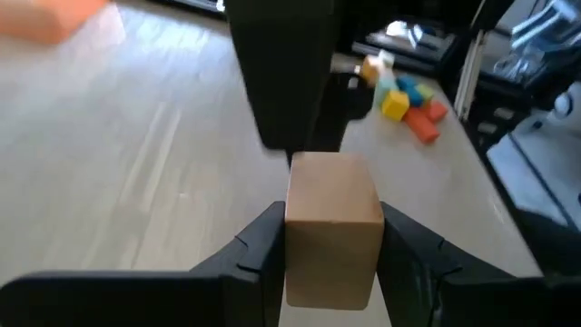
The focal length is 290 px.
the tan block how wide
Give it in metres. 0.029 metres
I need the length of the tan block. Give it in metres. 0.057 metres
